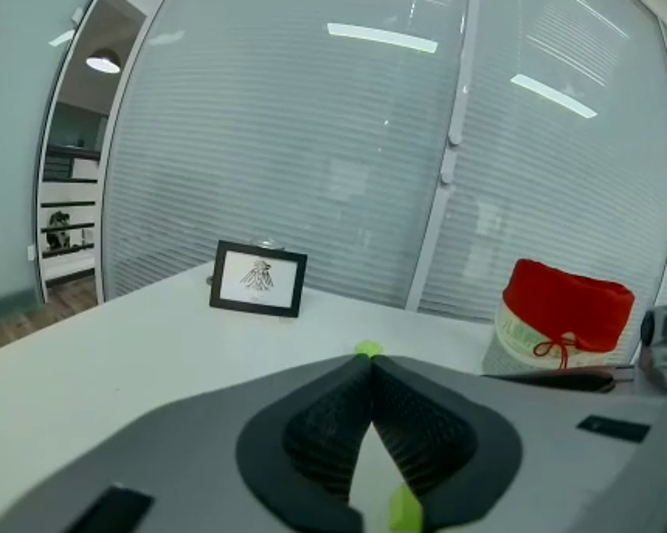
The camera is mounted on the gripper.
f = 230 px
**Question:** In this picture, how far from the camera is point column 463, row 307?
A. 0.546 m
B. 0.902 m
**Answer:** A.

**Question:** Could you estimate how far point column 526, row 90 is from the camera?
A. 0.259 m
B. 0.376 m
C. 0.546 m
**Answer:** B.

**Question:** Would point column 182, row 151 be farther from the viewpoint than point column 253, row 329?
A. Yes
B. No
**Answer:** A.

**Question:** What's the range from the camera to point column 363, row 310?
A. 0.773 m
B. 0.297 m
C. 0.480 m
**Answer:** C.

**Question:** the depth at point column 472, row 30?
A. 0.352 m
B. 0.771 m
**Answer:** A.

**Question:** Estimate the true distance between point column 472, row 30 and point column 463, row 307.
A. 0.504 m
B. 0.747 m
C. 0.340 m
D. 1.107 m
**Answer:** B.

